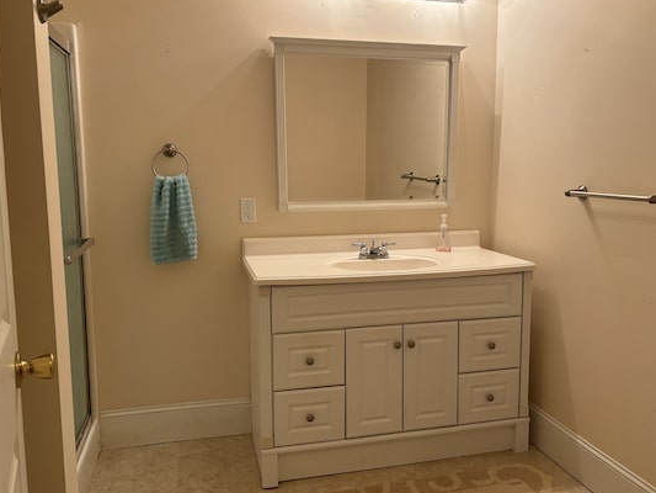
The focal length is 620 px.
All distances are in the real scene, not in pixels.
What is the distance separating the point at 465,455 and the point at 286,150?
57.7 inches

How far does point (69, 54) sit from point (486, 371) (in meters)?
2.02

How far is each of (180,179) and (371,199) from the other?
0.83 meters

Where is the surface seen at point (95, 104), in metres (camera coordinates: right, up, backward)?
(-0.92, 0.56, -2.48)

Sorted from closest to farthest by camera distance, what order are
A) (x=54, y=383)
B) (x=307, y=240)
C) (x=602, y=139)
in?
(x=54, y=383) → (x=602, y=139) → (x=307, y=240)

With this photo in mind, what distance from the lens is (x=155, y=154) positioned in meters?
2.56

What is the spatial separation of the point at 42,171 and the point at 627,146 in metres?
1.76

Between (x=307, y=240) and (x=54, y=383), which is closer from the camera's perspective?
(x=54, y=383)

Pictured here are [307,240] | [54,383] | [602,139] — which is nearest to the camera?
[54,383]

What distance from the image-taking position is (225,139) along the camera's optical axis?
2615 millimetres

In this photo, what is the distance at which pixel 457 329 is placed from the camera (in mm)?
2420

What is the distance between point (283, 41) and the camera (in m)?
2.55

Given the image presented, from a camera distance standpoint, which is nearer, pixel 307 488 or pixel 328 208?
pixel 307 488

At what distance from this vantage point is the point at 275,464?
2312 mm

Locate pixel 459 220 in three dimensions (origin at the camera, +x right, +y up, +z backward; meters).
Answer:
(0.62, 0.12, -2.91)

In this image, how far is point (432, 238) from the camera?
2863 millimetres

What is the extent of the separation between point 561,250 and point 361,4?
1.33 m

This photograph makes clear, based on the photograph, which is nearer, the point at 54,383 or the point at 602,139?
the point at 54,383

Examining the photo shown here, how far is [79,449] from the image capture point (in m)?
2.32

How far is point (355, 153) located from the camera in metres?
2.70

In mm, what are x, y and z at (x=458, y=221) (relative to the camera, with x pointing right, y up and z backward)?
(616, 119, -2908)

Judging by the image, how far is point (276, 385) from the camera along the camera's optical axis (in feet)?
7.48

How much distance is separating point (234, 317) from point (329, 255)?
1.64 feet
